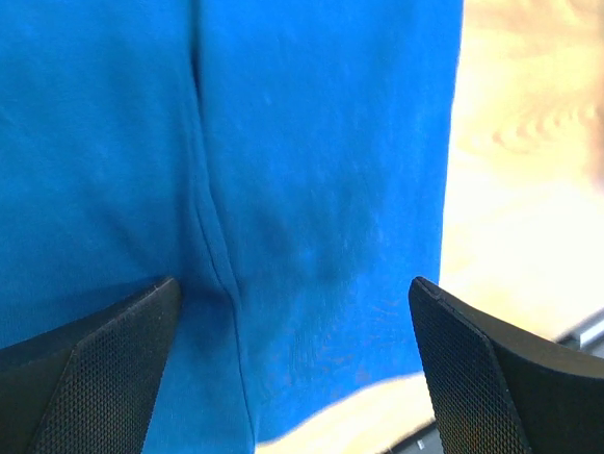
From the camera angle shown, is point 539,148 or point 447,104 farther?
point 539,148

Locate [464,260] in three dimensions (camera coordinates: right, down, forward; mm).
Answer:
(98, 20, 243)

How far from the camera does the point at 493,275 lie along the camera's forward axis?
26.3 centimetres

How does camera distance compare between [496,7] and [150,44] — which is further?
[496,7]

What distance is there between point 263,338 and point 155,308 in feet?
0.189

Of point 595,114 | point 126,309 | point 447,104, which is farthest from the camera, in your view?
point 595,114

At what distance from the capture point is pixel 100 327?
0.097 meters

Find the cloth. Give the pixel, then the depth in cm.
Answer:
(316, 137), 16.2 cm

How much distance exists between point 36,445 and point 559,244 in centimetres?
33.0

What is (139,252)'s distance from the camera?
0.450 feet

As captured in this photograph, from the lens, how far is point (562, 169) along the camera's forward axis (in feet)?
0.890

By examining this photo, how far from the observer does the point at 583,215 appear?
304 millimetres

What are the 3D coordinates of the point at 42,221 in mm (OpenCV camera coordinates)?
(-77, -2, 120)

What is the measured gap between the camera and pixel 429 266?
8.66 inches

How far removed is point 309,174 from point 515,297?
20.5 cm

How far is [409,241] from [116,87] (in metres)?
0.146

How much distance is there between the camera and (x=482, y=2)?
193mm

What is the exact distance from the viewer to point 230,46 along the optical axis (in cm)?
13.6
